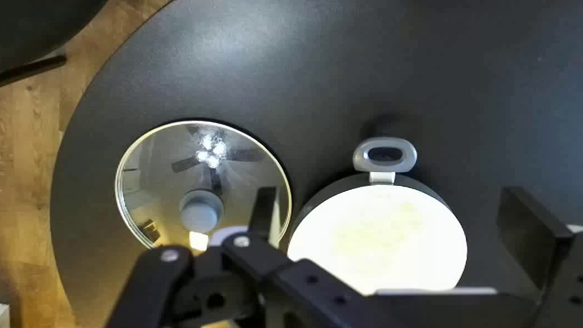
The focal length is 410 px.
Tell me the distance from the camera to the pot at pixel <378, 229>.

62.7 cm

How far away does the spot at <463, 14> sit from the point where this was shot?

49.6 cm

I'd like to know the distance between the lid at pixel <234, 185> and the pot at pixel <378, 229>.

23.3 cm

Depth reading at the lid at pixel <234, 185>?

61.8 cm

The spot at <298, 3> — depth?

50.3 cm

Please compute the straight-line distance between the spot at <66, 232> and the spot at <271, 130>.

37.9 cm

